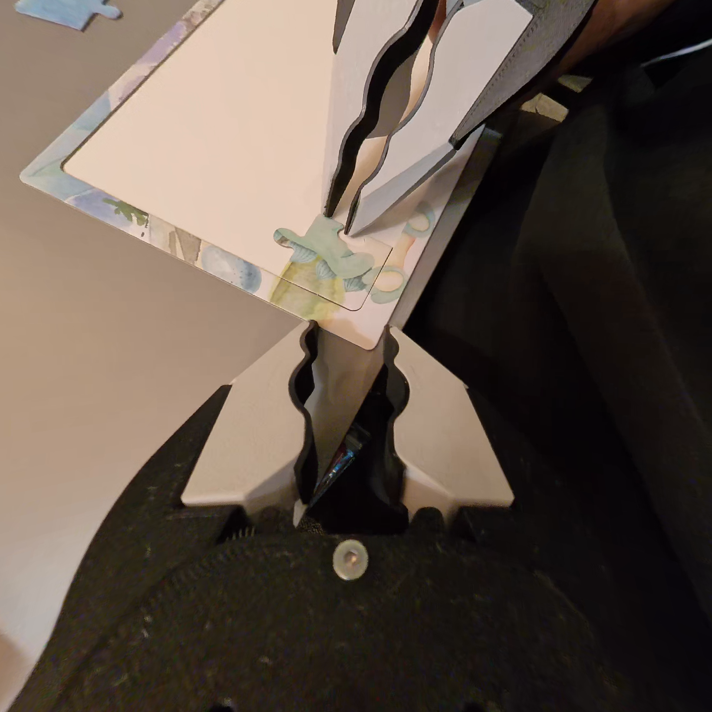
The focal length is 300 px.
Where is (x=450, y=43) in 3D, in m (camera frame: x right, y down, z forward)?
(0.035, -0.115, 0.110)

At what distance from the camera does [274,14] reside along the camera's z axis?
20.9 cm

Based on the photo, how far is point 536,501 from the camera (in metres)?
0.06

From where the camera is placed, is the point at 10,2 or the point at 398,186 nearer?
the point at 398,186

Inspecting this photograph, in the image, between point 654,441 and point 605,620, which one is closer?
point 605,620

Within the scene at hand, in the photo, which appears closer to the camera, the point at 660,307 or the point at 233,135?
the point at 660,307

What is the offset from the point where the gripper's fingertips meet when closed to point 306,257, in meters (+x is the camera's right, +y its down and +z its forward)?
(-0.027, -0.040, 0.010)

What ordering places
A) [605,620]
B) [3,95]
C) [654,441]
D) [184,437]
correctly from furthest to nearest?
[3,95], [654,441], [184,437], [605,620]

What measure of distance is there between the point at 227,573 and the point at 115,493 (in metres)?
0.12

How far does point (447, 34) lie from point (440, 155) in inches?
1.46

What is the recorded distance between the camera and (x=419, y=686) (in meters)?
0.04

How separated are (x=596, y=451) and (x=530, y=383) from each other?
35 mm

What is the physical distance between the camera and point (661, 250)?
10.9cm

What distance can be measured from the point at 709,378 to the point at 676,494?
1.46 inches

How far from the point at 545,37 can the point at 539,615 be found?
159mm

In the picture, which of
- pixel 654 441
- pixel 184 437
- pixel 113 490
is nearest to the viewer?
pixel 184 437

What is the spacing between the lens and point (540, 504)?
2.46 inches

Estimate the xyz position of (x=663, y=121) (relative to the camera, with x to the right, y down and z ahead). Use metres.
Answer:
(0.133, -0.101, 0.129)

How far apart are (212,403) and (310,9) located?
290 mm

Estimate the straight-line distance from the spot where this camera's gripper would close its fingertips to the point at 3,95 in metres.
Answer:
0.25

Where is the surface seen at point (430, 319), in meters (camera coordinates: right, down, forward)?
(0.041, -0.020, 0.163)

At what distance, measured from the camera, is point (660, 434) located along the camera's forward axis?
0.10 metres

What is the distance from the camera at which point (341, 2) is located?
120 millimetres

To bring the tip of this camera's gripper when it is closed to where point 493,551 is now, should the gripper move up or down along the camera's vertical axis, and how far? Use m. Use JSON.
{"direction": "down", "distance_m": 0.050}

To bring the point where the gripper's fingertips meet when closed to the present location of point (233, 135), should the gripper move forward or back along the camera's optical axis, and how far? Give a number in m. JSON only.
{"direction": "forward", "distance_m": 0.028}

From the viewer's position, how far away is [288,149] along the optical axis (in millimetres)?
181

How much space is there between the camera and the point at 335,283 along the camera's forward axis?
0.16 meters
